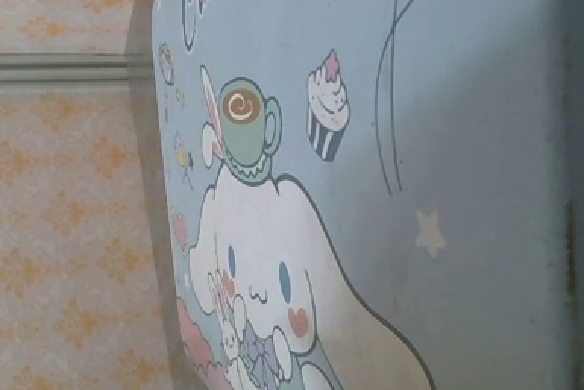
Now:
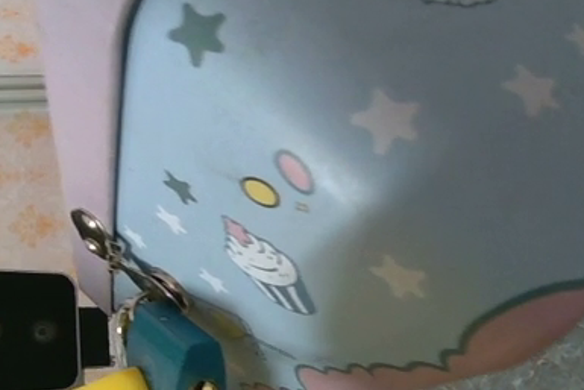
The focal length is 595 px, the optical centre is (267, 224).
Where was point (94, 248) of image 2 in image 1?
moved
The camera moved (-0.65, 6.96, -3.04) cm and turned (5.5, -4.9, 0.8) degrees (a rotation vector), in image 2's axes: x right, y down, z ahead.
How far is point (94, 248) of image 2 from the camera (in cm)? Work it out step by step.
Match in image 1: it moved, so can't triangulate
Depth by eye ≈ 14.0 cm
